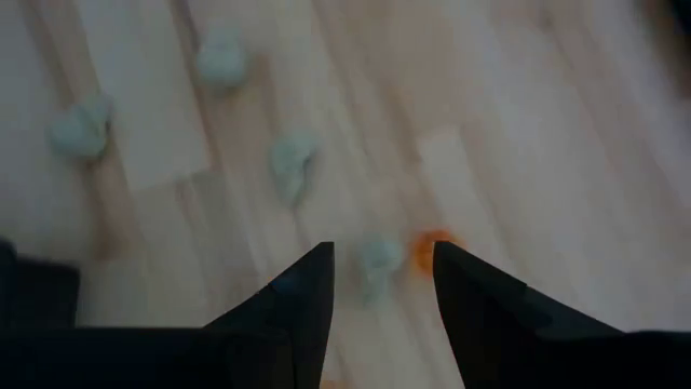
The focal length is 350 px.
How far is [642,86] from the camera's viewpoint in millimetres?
182

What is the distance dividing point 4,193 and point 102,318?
7.6 centimetres

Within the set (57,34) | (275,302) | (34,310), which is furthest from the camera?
(57,34)

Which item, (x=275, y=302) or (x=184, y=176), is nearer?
(x=275, y=302)

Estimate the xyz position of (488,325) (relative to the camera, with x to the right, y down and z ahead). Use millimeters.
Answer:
(28, 26, 71)

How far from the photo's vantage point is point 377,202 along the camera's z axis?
16.9 cm

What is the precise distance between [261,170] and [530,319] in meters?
0.14

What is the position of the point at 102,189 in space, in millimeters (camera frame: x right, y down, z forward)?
(-118, -3, 166)

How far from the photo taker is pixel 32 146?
0.550 feet

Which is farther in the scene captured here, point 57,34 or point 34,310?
point 57,34

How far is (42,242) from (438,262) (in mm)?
179

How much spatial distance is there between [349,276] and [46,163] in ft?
0.51

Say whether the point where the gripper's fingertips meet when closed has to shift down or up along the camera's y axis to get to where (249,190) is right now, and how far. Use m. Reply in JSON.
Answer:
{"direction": "up", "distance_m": 0.021}

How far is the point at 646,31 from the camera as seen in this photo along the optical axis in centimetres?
18.6

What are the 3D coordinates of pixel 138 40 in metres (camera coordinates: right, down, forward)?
(-0.107, -0.079, 0.177)

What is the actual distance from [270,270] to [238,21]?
0.13 metres

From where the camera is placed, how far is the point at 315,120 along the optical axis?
0.570ft

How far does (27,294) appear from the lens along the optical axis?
15.3cm

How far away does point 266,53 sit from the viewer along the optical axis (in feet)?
0.58

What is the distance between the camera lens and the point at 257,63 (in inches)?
6.97

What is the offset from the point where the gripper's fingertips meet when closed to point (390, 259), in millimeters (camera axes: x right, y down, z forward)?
(8, 11, 57)

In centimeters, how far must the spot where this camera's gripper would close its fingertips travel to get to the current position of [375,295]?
6.1

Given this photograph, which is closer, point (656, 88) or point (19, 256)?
point (19, 256)

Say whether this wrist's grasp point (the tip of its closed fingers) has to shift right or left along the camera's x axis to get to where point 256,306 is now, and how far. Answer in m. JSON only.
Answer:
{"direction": "left", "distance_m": 0.028}

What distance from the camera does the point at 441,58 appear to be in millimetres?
180

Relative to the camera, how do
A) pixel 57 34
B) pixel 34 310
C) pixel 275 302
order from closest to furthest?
pixel 275 302 → pixel 34 310 → pixel 57 34

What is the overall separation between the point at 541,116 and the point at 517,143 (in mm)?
20
